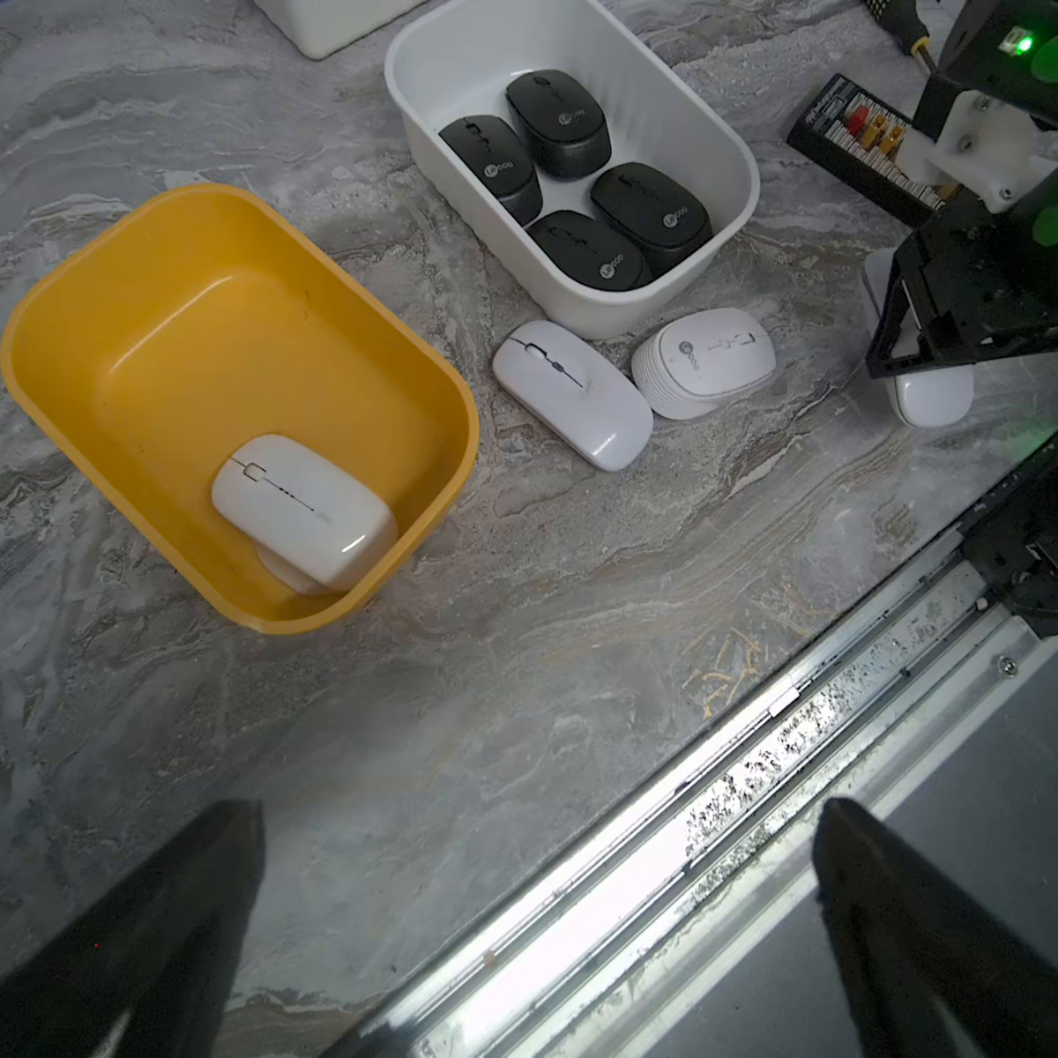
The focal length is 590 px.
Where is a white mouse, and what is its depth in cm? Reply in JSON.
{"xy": [559, 376], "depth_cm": 37.2}
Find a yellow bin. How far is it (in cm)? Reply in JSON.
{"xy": [200, 336], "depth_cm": 38.6}
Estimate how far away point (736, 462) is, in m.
0.39
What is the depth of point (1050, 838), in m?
0.33
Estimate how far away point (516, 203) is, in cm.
40.8
